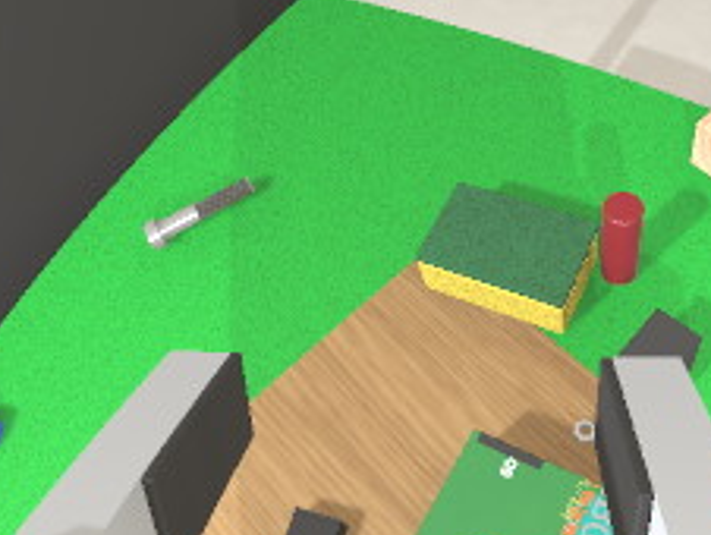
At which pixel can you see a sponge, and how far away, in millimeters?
(511, 256), 463 millimeters

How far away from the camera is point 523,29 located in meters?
1.834

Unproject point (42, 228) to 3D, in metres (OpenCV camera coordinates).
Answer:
(-0.289, -0.037, 0.633)

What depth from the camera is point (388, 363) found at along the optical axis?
1.608 feet

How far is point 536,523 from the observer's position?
14.44 inches

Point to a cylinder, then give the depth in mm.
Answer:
[621, 237], 429 mm

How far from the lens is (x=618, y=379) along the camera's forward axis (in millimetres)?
112

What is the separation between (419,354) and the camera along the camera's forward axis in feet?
1.600

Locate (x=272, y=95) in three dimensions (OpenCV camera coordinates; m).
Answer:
(-0.081, -0.160, 0.676)

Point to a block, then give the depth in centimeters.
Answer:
[662, 341], 39.8 centimeters

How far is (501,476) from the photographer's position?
387mm

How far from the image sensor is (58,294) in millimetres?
613

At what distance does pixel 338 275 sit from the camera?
54.2 cm
